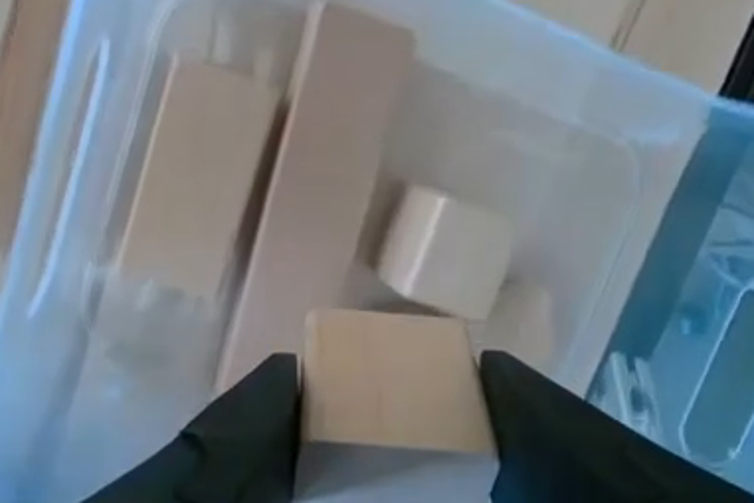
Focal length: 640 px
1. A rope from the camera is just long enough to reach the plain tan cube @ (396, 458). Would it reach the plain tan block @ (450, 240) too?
No.
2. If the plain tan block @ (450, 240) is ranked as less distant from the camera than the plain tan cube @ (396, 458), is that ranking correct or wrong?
Wrong.
